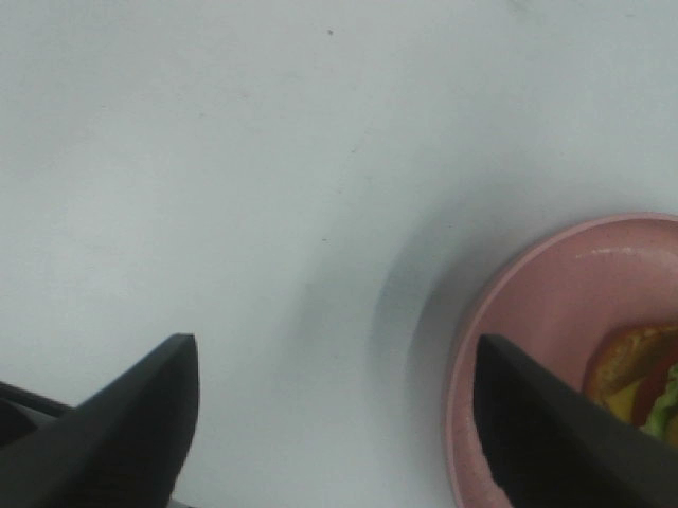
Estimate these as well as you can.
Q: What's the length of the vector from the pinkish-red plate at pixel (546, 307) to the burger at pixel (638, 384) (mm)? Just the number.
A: 53
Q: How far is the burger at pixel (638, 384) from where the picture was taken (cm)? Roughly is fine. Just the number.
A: 24
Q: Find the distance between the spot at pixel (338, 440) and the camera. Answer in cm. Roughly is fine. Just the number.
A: 26
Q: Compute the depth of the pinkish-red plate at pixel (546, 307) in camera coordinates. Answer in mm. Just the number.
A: 270
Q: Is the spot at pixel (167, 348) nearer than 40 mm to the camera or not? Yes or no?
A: no
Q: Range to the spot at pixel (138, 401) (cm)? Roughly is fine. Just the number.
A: 9
